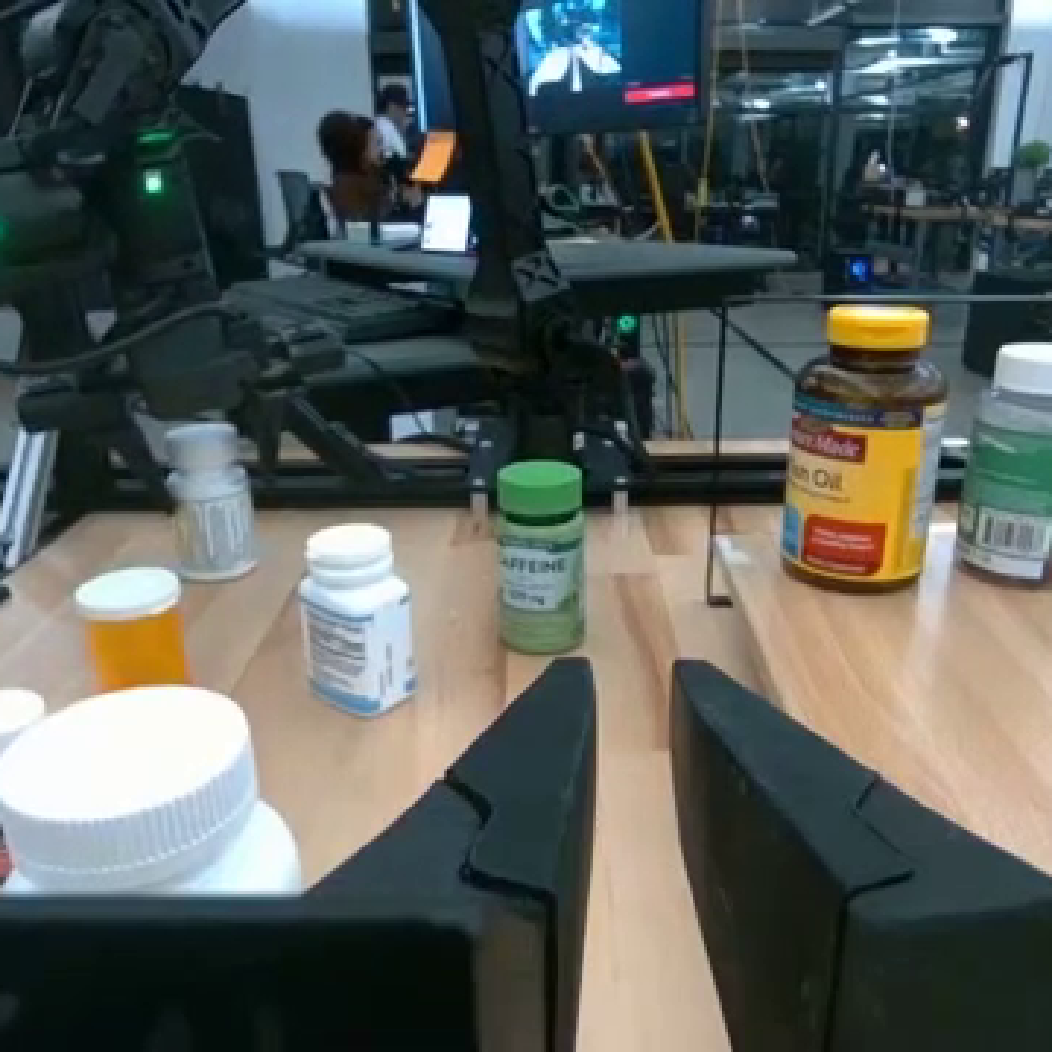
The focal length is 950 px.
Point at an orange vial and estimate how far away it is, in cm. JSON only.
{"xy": [127, 600], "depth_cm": 42.7}
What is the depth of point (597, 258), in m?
1.196
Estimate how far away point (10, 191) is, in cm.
45.2
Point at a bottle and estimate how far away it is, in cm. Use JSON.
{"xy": [866, 393], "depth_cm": 44.3}
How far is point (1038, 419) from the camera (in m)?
0.451
